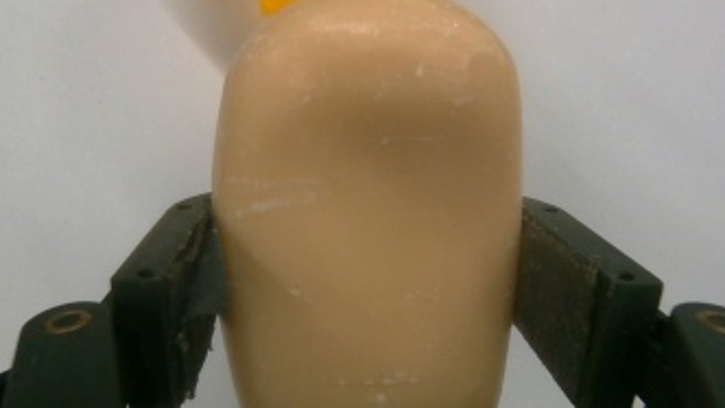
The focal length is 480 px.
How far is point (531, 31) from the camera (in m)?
0.196
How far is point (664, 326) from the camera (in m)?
0.066
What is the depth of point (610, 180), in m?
0.178
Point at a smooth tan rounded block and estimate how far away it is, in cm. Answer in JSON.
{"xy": [370, 197], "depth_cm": 7.6}
